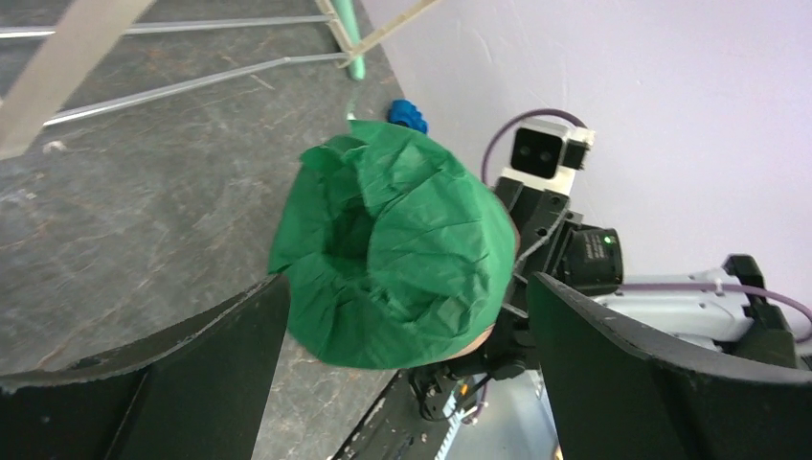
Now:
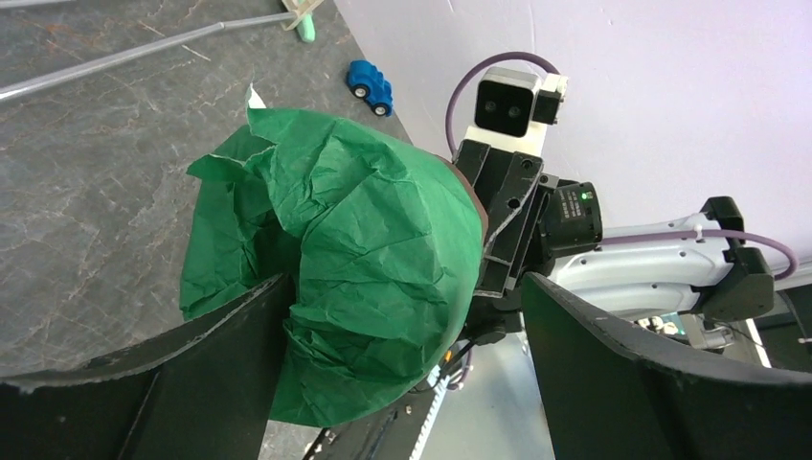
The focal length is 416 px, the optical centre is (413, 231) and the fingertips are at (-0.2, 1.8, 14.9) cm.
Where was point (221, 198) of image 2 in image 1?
[312, 189]
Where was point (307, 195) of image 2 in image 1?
[387, 184]
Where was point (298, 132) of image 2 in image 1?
[384, 138]
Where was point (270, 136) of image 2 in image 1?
[364, 138]
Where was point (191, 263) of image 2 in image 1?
[280, 239]
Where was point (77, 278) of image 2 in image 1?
[146, 270]
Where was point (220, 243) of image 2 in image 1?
[305, 225]
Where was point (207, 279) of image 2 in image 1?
[292, 250]
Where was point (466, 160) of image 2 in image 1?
[502, 193]
